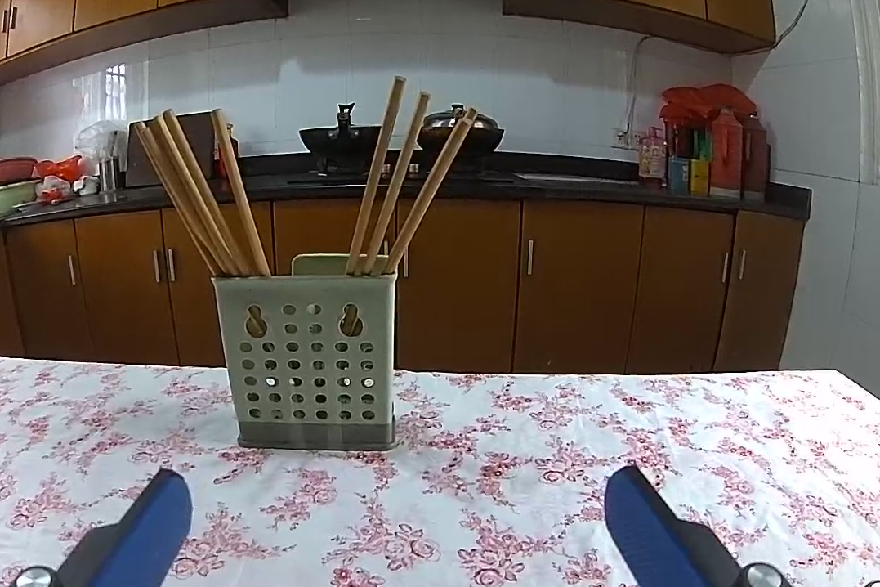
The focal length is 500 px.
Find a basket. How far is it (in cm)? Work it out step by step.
Pixel: (312, 383)
Edge pixels: (303, 255), (303, 449)
Size in pixels = 449 - 255 = 194 px
Physical size ≈ 15.5 cm
Distance from the camera = focal length × physical size / size in pixels = 500 × 15.5 / 194 = 39.9 cm
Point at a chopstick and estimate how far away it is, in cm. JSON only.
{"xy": [358, 235], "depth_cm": 31.8}
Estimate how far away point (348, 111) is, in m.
1.508
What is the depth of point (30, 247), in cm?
148.3
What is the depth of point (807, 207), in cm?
137.4
